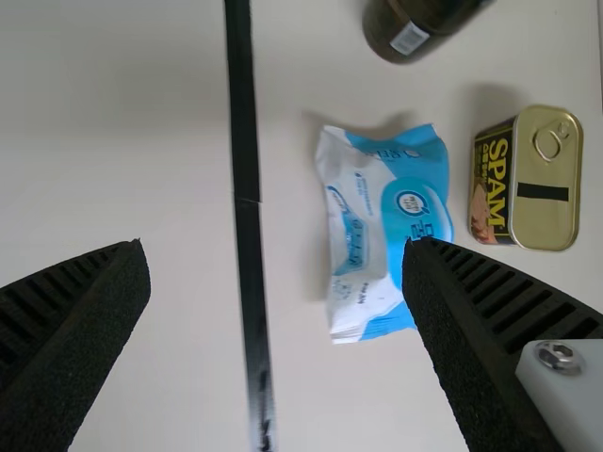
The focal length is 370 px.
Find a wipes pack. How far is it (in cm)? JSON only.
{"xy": [381, 232], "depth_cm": 22.4}
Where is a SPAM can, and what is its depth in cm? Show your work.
Location: (545, 180)
Endpoints: (522, 246), (529, 106)
Size in the image = sqrt((529 - 522)^2 + (246 - 106)^2) = 140 px
True size ≈ 9.8 cm
Depth = focal length * true size / size in the image = 370 * 9.8 / 140 = 25.9 cm
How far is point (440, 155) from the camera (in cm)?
24.5
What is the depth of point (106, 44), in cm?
25.0
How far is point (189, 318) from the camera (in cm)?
25.6
